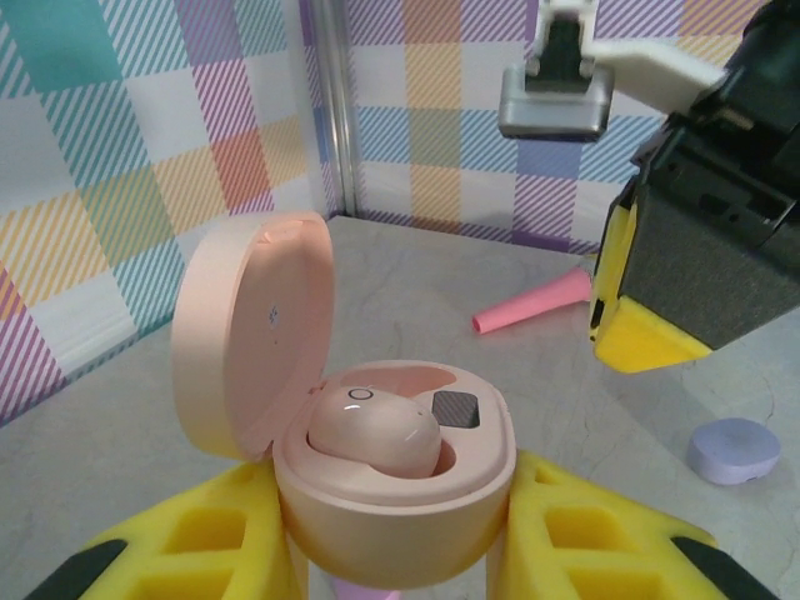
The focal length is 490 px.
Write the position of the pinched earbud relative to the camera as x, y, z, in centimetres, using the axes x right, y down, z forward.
[-0.2, 1.9, 7.2]
